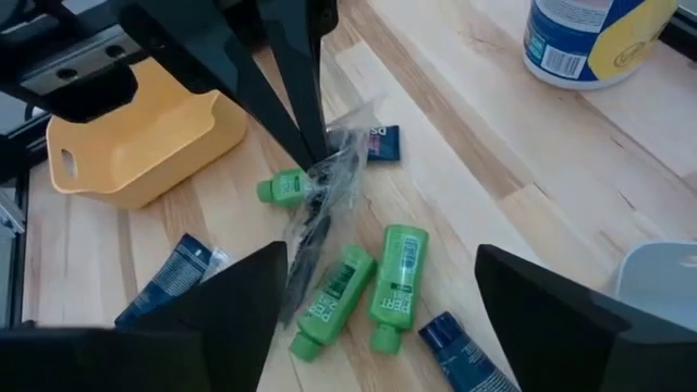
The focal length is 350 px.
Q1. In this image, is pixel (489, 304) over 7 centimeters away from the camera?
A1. Yes

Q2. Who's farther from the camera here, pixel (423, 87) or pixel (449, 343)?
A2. pixel (423, 87)

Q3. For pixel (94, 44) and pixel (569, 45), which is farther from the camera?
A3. pixel (569, 45)

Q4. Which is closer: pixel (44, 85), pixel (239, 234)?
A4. pixel (44, 85)

